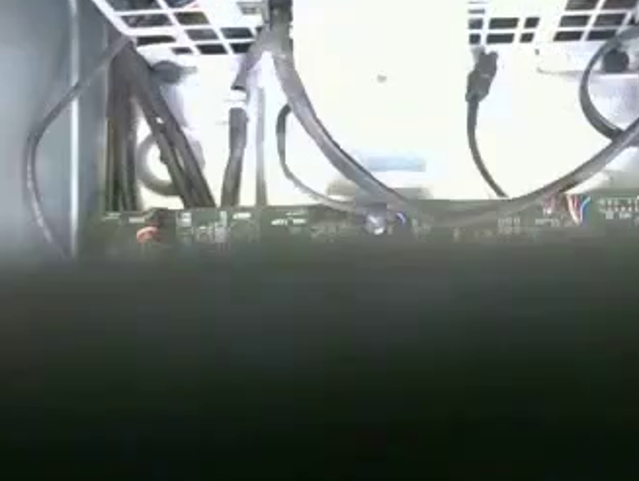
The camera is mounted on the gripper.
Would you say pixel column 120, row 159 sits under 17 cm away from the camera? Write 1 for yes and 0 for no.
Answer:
0
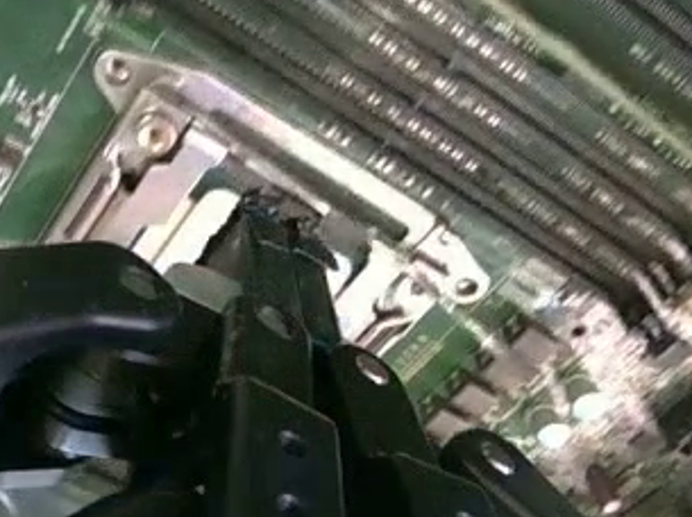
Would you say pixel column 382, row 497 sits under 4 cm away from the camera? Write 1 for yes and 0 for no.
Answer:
0
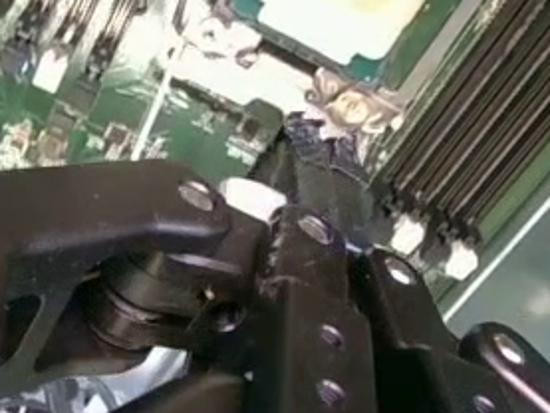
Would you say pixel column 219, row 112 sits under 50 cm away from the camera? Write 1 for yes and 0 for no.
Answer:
1
